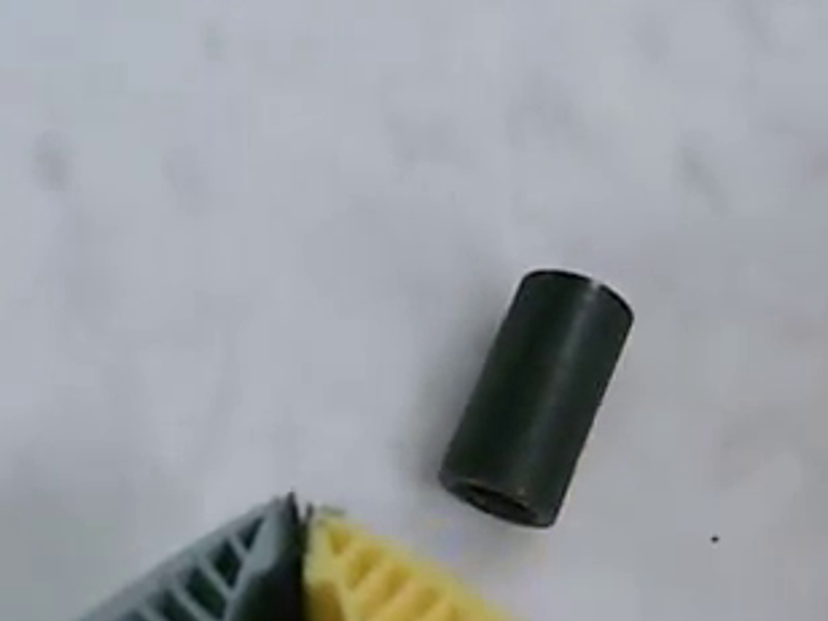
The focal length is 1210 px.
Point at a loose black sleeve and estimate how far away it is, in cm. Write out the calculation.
Position in the image: (539, 396)
Edges: (489, 515), (583, 275)
Span in the image = √((583 - 489)² + (515 - 275)²) = 258 px
True span ≈ 3.5 cm
Depth = focal length × true span / span in the image = 1210 × 3.5 / 258 = 16.4 cm
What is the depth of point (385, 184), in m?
0.19
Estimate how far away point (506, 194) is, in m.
0.19
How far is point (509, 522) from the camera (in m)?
0.17
